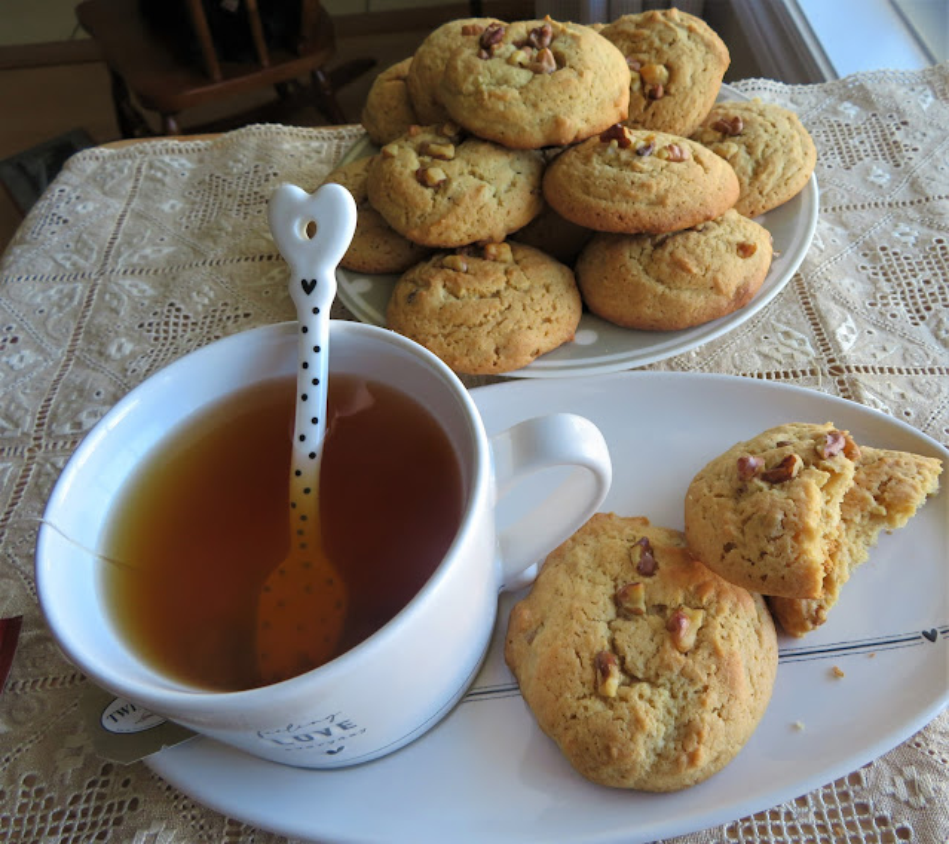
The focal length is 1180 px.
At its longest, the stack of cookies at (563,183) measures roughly 17.1 centimeters.
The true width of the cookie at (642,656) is 7.2 centimeters.
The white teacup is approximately 11.1 centimeters in width.
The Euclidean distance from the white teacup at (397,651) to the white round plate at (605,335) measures 19.5 centimeters.
